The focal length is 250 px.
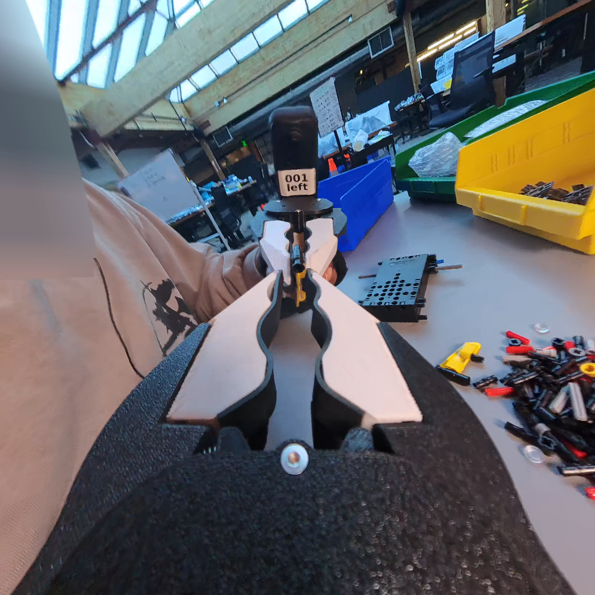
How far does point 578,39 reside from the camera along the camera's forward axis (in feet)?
12.369

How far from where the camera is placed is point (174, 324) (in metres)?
0.304

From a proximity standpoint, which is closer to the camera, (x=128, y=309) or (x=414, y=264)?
(x=128, y=309)

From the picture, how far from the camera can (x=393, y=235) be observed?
18.42 inches

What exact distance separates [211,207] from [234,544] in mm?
3836

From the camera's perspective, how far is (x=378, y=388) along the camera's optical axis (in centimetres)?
7.1

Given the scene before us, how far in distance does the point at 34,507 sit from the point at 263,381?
19.2 cm

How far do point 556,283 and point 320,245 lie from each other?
0.226 m

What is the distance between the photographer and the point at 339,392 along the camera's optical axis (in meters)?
0.069

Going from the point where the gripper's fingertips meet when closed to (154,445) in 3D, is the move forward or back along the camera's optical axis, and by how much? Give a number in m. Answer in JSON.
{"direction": "back", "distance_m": 0.095}

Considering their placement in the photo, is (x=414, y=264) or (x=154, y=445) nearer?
(x=154, y=445)

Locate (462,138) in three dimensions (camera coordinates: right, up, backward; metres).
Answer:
(0.381, 0.366, -0.575)

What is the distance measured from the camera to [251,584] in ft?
0.122

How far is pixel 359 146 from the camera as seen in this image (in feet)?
7.645

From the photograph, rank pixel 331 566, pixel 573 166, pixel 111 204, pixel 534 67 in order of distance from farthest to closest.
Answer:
pixel 534 67 → pixel 573 166 → pixel 111 204 → pixel 331 566

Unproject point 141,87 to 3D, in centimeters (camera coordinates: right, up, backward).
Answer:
(-274.2, 368.2, -437.8)

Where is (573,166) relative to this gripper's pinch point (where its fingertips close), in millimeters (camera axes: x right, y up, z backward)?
(402, 176, -211)

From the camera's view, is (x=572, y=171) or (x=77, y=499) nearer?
(x=77, y=499)

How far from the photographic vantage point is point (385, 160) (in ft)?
1.872

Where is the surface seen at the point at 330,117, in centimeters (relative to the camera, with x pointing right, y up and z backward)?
(26.8, 144.9, -200.7)

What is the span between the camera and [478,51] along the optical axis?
2.690 m

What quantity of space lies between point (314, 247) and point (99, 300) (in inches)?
8.10

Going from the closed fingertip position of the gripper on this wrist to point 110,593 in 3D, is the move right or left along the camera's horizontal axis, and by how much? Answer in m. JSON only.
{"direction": "left", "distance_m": 0.027}

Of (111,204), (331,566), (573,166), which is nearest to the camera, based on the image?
(331,566)

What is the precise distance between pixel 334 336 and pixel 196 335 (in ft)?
0.162

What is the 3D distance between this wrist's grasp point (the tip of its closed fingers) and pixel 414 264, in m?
0.214

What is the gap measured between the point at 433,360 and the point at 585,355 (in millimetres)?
92
